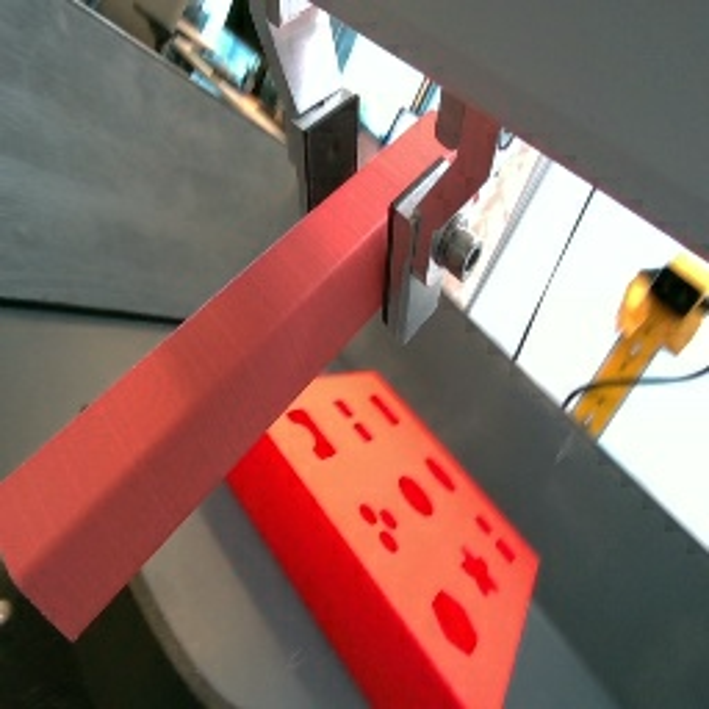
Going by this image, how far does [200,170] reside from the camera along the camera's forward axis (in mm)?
472

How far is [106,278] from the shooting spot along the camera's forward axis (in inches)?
14.48

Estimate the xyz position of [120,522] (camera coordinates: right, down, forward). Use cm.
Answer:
(-4.8, 2.7, 9.1)

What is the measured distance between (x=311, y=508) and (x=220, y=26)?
4.462 metres

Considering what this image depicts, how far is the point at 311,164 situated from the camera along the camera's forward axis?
0.448ft

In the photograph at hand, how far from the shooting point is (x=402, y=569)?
11.31 inches

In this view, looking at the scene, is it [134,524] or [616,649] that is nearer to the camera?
[134,524]

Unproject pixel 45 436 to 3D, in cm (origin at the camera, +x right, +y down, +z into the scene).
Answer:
(-18.1, 3.7, 25.8)

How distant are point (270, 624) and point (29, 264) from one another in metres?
0.264

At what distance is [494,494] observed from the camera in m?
0.508

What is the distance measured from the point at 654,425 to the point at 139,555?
4.958 feet

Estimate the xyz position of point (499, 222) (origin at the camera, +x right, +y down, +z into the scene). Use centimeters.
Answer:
(20.6, -13.3, 57.9)

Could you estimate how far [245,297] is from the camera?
0.353 ft

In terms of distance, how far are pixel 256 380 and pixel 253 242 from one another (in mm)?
449

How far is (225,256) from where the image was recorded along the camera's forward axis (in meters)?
0.489

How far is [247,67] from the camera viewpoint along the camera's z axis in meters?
3.758

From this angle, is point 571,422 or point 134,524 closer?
point 134,524

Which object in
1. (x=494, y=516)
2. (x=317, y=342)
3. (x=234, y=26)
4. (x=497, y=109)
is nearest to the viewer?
(x=497, y=109)

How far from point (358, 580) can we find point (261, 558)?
71 mm

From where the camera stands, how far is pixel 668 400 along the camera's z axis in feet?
4.091

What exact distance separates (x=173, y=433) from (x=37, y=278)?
308mm

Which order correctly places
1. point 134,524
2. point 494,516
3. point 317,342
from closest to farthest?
1. point 134,524
2. point 317,342
3. point 494,516

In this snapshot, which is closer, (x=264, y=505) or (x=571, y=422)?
(x=264, y=505)
